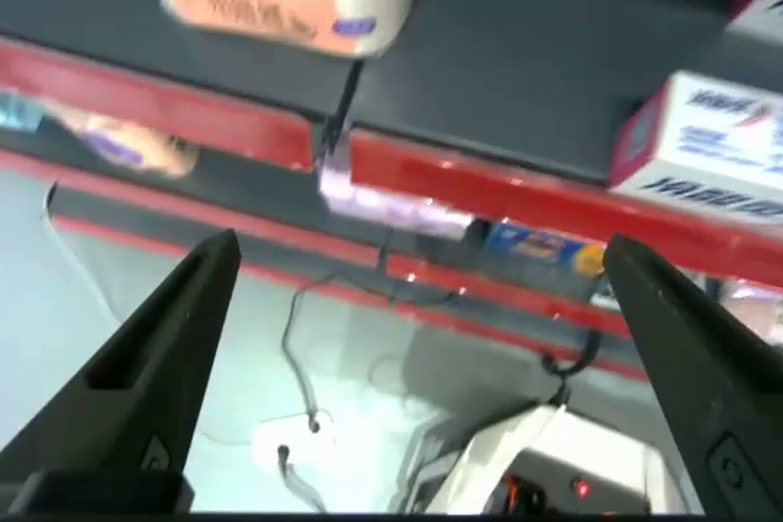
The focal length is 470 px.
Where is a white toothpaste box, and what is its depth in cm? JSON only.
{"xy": [753, 145], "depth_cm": 22.0}
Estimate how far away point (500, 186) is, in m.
0.283
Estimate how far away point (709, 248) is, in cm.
27.9
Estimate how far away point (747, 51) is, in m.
0.284
